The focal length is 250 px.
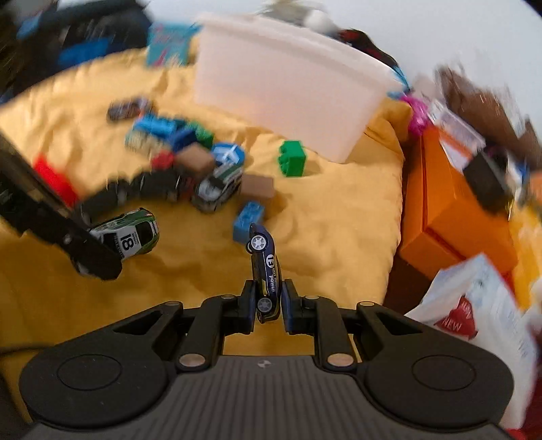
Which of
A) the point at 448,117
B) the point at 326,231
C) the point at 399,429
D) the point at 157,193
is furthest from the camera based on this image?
the point at 448,117

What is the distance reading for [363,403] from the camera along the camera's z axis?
0.139 feet

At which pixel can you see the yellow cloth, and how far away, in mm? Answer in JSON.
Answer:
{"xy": [339, 220], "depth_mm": 237}

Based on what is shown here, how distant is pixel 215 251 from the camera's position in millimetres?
186

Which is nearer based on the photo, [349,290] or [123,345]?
[123,345]

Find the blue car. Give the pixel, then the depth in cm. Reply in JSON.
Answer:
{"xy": [265, 267], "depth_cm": 11.9}

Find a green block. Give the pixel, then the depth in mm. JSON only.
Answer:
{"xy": [292, 158], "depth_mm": 245}

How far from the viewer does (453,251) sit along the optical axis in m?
0.217

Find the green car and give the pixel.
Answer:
(130, 234)

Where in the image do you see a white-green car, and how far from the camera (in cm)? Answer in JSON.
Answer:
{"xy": [220, 183], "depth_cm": 20.5}

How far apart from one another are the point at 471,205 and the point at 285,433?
251 mm

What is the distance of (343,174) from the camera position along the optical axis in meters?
0.287

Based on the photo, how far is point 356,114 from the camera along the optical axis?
0.247 metres

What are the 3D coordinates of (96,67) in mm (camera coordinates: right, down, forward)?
(-309, -289, 296)

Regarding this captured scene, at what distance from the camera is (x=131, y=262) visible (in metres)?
0.160

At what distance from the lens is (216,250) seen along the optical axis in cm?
18.7

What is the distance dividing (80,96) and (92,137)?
0.122m

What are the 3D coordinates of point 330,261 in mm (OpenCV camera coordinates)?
(50, 26, 206)

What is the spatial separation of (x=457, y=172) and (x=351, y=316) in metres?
0.243

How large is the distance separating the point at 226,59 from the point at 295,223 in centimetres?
20.8

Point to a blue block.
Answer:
(247, 222)

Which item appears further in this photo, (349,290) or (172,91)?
(172,91)

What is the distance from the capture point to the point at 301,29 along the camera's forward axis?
0.298 metres
